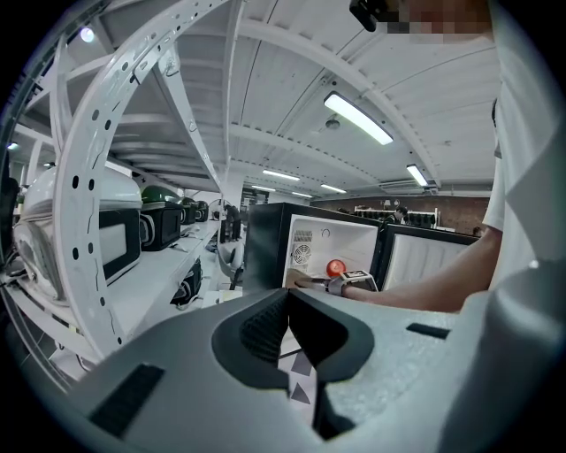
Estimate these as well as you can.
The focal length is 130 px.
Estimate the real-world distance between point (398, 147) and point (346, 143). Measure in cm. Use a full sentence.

The segment joining point (398, 147) and point (346, 143) has a length of 108 centimeters.

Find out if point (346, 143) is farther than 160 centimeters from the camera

Yes.

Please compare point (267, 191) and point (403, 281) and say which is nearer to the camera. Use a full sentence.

Between point (267, 191) and point (403, 281), the lens is nearest to point (403, 281).

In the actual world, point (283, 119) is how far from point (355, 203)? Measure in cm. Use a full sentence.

A string stretched from point (283, 119) to point (355, 203) would measure 376 centimeters.

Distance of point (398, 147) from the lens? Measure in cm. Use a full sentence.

In this image, the depth of point (398, 147) is roughly 194 centimeters.

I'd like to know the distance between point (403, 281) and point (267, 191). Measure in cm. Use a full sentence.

From point (403, 281) to point (267, 191) it is 510 centimeters.

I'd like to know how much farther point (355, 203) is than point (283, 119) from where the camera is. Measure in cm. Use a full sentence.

The depth gap between point (283, 119) and the farther point (355, 203) is 253 centimeters.

